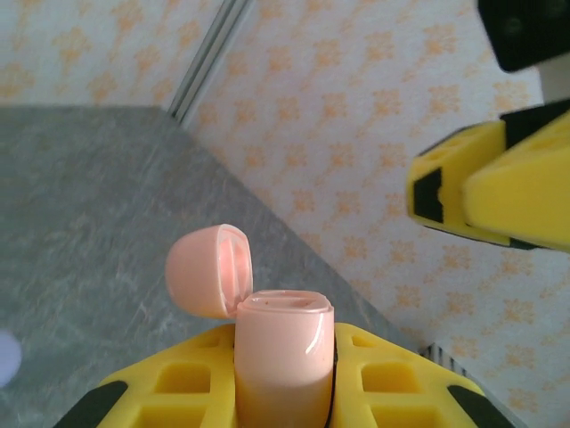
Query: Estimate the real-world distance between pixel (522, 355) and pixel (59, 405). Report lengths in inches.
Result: 28.5 inches
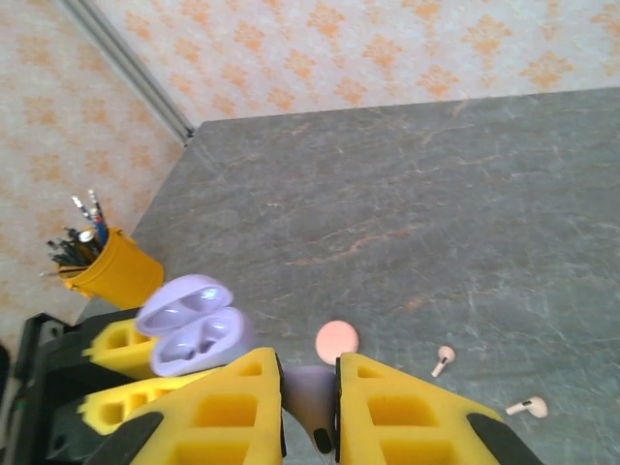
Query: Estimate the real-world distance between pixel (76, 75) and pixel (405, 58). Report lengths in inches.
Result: 22.8 inches
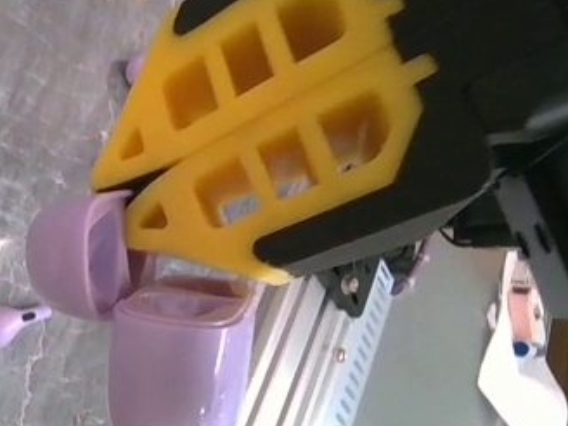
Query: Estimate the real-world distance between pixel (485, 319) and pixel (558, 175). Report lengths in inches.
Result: 27.0 inches
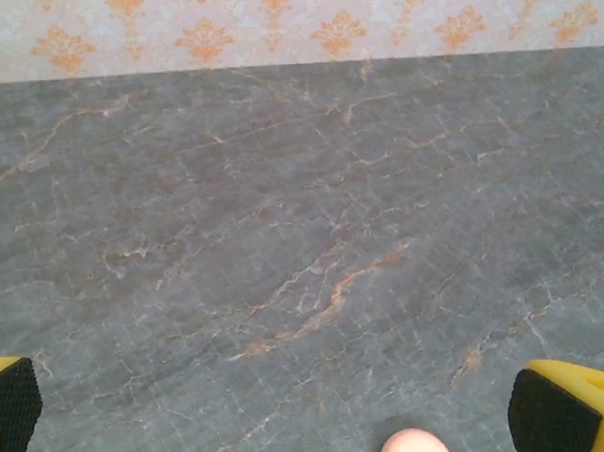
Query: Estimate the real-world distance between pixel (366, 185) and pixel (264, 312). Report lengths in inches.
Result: 6.3 inches
